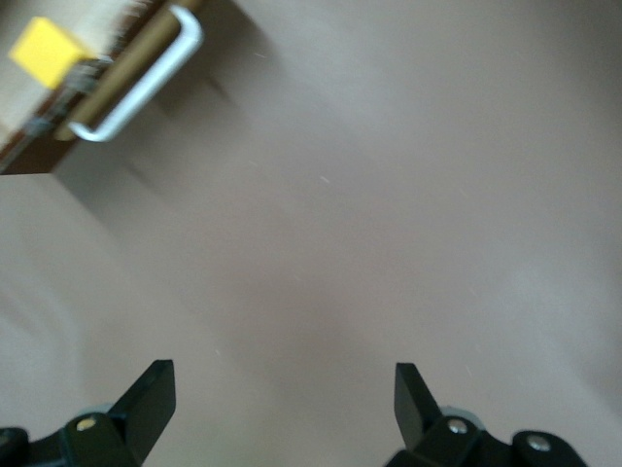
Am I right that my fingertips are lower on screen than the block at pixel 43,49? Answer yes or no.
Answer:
Yes
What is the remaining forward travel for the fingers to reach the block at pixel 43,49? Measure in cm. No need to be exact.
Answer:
22
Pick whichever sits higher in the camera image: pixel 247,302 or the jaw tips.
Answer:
Pixel 247,302
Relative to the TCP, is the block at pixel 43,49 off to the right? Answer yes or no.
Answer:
No
